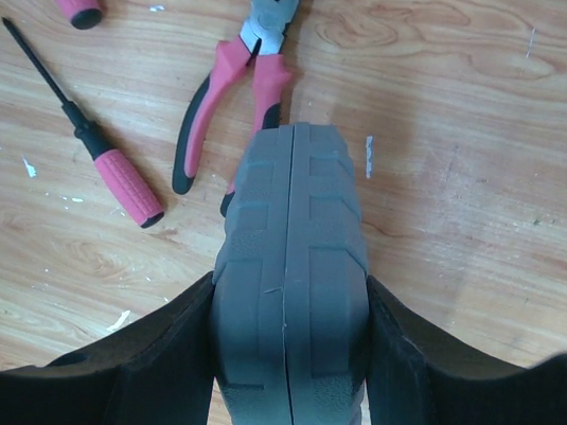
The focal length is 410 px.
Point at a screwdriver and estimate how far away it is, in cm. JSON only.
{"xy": [128, 187], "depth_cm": 27.4}
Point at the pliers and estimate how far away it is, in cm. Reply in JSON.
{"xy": [258, 43], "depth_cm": 22.9}
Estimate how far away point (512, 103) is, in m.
0.23
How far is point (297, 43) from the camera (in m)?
0.24
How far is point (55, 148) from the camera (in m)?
0.30
